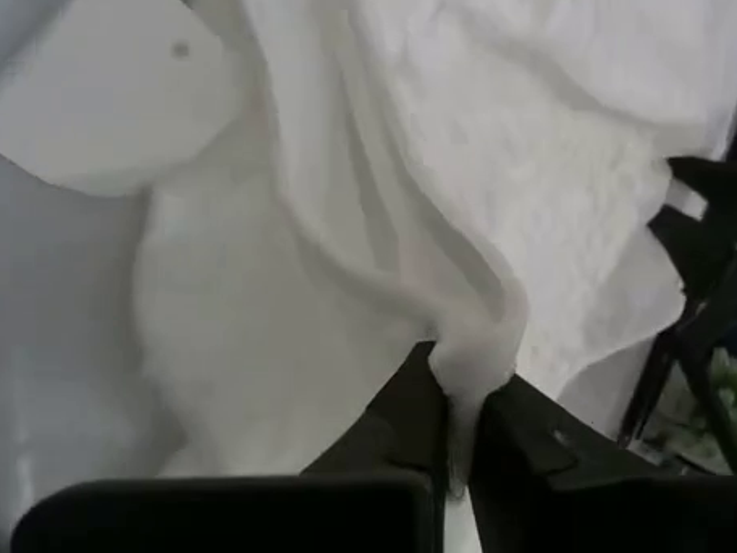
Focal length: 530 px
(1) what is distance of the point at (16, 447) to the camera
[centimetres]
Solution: 12.9 cm
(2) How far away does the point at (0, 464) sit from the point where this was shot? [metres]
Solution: 0.128 m
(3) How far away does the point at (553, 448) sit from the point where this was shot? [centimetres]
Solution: 6.2 cm
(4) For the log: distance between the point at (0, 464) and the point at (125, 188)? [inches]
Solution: 2.8 in
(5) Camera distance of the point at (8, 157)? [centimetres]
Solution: 10.6 cm
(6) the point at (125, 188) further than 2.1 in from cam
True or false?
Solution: True
